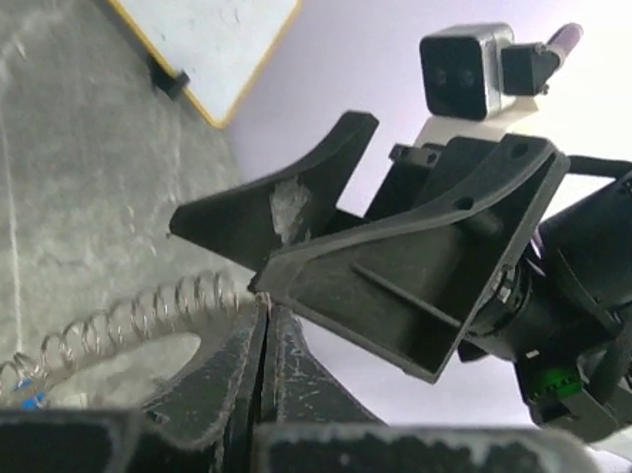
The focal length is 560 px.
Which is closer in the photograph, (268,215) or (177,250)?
(268,215)

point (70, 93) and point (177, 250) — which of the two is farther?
point (177, 250)

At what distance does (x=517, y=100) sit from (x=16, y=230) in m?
0.30

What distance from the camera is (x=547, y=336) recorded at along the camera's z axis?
31.5 centimetres

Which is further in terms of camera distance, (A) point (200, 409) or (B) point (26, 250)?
(B) point (26, 250)

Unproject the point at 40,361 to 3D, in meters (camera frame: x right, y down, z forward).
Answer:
(-0.169, 0.077, 0.333)

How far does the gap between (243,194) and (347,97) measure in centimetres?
52.1

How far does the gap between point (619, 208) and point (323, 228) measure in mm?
143

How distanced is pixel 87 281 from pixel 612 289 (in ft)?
1.10

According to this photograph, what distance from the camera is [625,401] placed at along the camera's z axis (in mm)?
325

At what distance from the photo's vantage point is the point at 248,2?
0.62 meters

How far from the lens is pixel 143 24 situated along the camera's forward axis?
512 mm

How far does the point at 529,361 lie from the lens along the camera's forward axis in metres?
0.33

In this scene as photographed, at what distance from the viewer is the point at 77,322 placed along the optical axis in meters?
0.38

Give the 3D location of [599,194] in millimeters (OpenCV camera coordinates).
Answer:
(142, -21, 284)

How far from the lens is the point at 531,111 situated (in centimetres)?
26.7

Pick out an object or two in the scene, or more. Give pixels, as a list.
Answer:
- ring (126, 326)

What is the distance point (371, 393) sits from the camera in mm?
822
